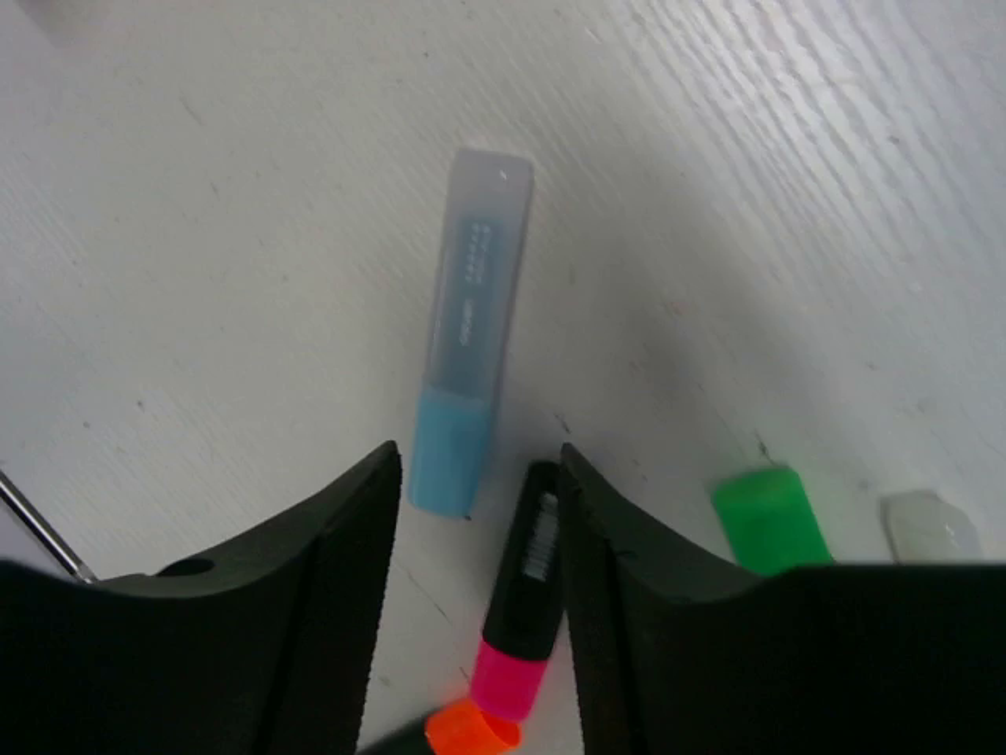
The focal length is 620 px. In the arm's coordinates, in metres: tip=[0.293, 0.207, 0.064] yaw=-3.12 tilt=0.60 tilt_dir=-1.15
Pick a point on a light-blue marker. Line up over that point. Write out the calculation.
Light-blue marker: pixel (491, 184)
Going straight down, the gripper lands at: (530, 380)
Error right in the picture ≈ -0.012 m
Error up in the picture ≈ 0.061 m
Picture right, in the arm's axes = (cos(yaw), sin(yaw)) = (cos(-3.12), sin(-3.12)) = (-1.000, -0.022)
Picture up, in the arm's axes = (-sin(yaw), cos(yaw)) = (0.022, -1.000)
Move = error right × picture right + error up × picture up = -0.012 × (-1.000, -0.022) + 0.061 × (0.022, -1.000) = (0.013, -0.061) m
New position = tip + move = (0.293, 0.207) + (0.013, -0.061) = (0.306, 0.146) m
Length of the move = √(0.013² + (-0.061)²) = 0.062 m
Already lined up (within 0.02 m)? 0.062 ≥ 0.02, so no
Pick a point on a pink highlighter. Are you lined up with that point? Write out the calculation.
Pink highlighter: pixel (525, 609)
Going straight down, the gripper lands at: (530, 380)
Error right in the picture ≈ 0.002 m
Error up in the picture ≈ -0.080 m
Picture right, in the arm's axes = (cos(yaw), sin(yaw)) = (cos(-3.12), sin(-3.12)) = (-1.000, -0.022)
Picture up, in the arm's axes = (-sin(yaw), cos(yaw)) = (0.022, -1.000)
Move = error right × picture right + error up × picture up = 0.002 × (-1.000, -0.022) + (-0.080) × (0.022, -1.000) = (-0.004, 0.080) m
New position = tip + move = (0.293, 0.207) + (-0.004, 0.080) = (0.289, 0.287) m
Length of the move = √((-0.004)² + 0.080²) = 0.080 m
Lined up (within 0.02 m)? 0.080 ≥ 0.02, so no
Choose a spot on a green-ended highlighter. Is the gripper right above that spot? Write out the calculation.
Green-ended highlighter: pixel (763, 507)
Going straight down, the gripper lands at: (530, 380)
Error right in the picture ≈ 0.073 m
Error up in the picture ≈ -0.028 m
Picture right, in the arm's axes = (cos(yaw), sin(yaw)) = (cos(-3.12), sin(-3.12)) = (-1.000, -0.022)
Picture up, in the arm's axes = (-sin(yaw), cos(yaw)) = (0.022, -1.000)
Move = error right × picture right + error up × picture up = 0.073 × (-1.000, -0.022) + (-0.028) × (0.022, -1.000) = (-0.074, 0.026) m
New position = tip + move = (0.293, 0.207) + (-0.074, 0.026) = (0.219, 0.233) m
Length of the move = √((-0.074)² + 0.026²) = 0.078 m
Lined up (within 0.02 m)? 0.078 ≥ 0.02, so no
